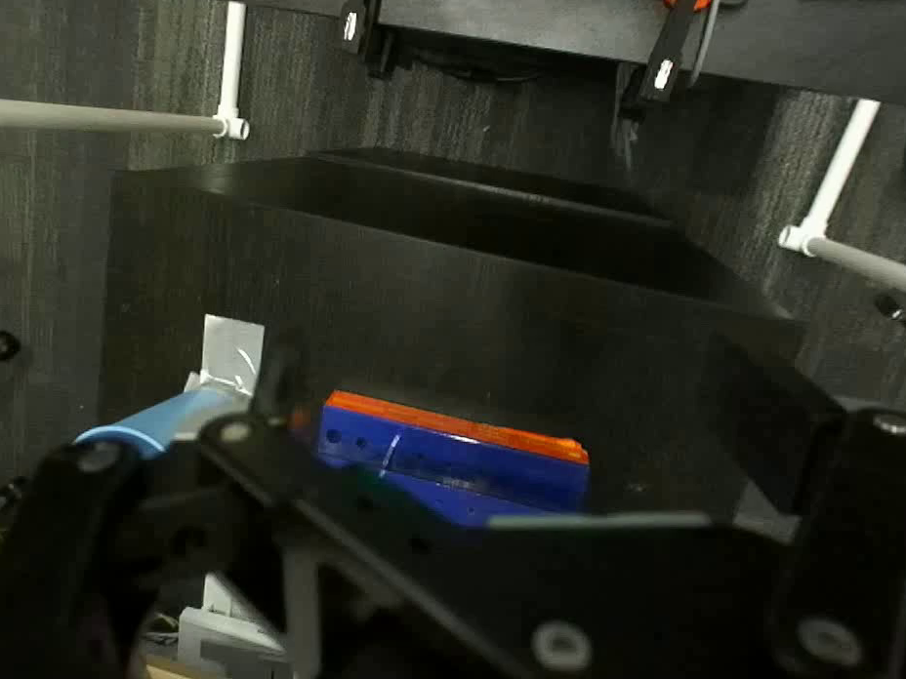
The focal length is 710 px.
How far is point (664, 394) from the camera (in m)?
0.491
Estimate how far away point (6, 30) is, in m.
1.523
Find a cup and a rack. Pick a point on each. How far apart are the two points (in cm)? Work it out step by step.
Cup: at (160, 418), depth ≈ 46.6 cm
Rack: at (446, 465), depth ≈ 49.9 cm
Offset across the image ≈ 19.3 cm
Depth offset = 49.9 - 46.6 = 3.3 cm
Distance = sqrt(offset across the image^2 + depth offset^2) = sqrt(19.3^2 + 3.3^2) = 19.6 cm
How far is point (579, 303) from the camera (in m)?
0.487
